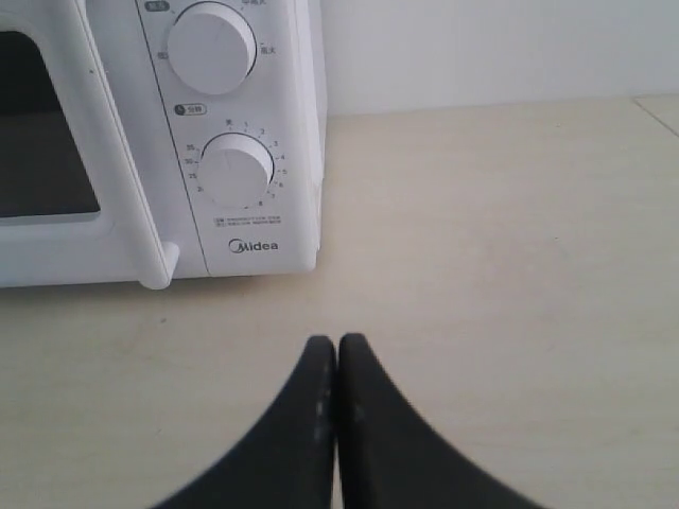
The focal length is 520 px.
1. So how far is the knob panel near (x=236, y=170) from pixel (x=157, y=250)? Give it in centimetres.
7.9 centimetres.
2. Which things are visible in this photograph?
The photograph shows a white microwave with two round knobs, a pale tabletop, a white wall and dark gripper fingers.
3. Does pixel (x=157, y=250) lie farther from the camera than pixel (x=128, y=493)?
Yep.
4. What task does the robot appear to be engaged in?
Possibly approaching or operating a microwave
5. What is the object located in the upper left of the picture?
A white microwave oven
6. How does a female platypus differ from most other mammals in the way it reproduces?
A female platypus lays eggs rather than giving birth to live young.
